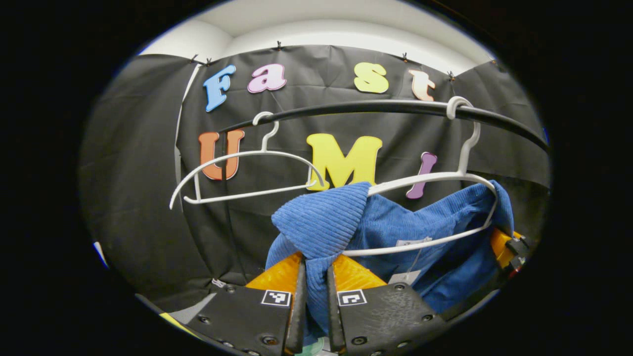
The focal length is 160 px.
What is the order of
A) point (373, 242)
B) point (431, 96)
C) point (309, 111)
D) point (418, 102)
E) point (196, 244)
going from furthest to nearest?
point (196, 244)
point (431, 96)
point (309, 111)
point (373, 242)
point (418, 102)

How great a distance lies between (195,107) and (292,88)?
0.590 meters

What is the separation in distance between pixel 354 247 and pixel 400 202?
1.998 feet

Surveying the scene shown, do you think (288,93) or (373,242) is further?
(288,93)

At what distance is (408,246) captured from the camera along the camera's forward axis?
13.0 centimetres

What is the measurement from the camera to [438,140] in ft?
1.871

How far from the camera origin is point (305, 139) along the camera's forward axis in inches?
24.99

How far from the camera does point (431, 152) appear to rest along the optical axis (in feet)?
1.929

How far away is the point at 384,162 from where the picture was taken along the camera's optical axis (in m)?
0.626

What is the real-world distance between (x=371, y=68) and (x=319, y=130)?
0.454 meters

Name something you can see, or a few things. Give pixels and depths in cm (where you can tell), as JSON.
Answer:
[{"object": "black metal rail", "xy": [346, 106], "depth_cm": 15.9}, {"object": "blue ribbed corduroy garment", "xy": [346, 222], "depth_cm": 12.0}, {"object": "white plastic hanger", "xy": [435, 178]}]

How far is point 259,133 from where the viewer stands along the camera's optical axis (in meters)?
0.643

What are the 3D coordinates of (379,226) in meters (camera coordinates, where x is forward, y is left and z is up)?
(0.148, -0.066, -0.055)

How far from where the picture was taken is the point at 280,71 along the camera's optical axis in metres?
0.563

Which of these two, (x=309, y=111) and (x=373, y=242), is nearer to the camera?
(x=373, y=242)

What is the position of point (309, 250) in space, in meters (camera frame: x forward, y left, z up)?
(0.111, 0.005, -0.062)

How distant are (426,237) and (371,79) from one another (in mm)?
736

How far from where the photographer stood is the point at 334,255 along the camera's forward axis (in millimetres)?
115
